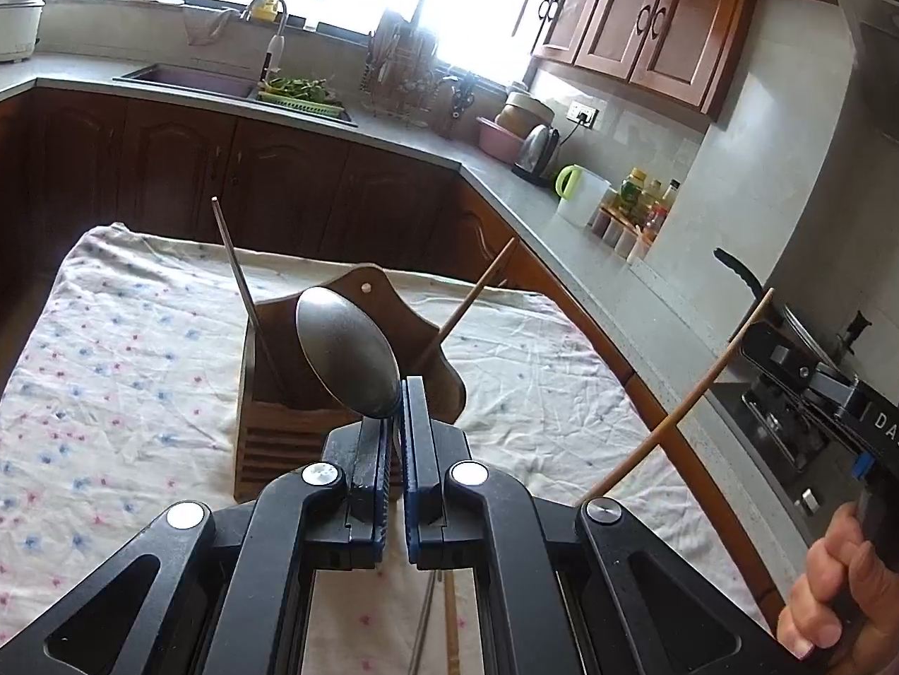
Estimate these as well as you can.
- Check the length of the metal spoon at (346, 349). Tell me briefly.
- Maybe 1.4 inches.
